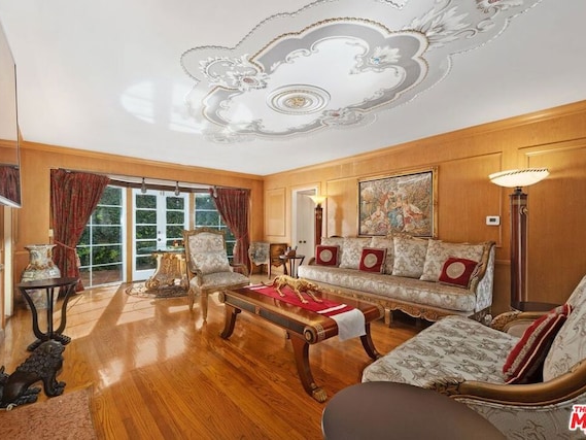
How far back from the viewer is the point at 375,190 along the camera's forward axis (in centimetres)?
469

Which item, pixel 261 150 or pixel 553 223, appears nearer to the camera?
pixel 553 223

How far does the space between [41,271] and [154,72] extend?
11.2 ft

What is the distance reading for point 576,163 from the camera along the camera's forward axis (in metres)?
2.91

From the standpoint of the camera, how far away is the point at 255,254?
261 inches

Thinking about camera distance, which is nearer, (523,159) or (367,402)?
(367,402)

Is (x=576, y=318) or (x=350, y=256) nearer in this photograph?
(x=576, y=318)

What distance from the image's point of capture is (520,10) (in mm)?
1626

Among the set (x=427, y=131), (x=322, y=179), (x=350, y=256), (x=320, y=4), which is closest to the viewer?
(x=320, y=4)

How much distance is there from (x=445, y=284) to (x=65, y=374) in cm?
378

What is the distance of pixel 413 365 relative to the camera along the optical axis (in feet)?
4.90

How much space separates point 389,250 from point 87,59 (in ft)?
13.3

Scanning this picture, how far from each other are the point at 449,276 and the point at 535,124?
1964 millimetres

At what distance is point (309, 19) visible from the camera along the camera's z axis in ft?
5.45

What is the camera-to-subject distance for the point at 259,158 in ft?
17.0

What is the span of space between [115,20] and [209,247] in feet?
9.97

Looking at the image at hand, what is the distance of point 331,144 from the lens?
4392mm

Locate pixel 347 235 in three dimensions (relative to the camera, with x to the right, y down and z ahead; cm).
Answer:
(101, 29, 516)

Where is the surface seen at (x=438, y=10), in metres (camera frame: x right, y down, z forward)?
(0.84, -1.22, 1.62)

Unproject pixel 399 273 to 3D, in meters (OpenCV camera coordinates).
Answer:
(1.47, 0.75, 3.88)

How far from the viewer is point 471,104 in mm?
2917

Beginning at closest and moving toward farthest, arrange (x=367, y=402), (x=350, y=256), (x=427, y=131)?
(x=367, y=402), (x=427, y=131), (x=350, y=256)

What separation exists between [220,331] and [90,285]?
3.49 metres
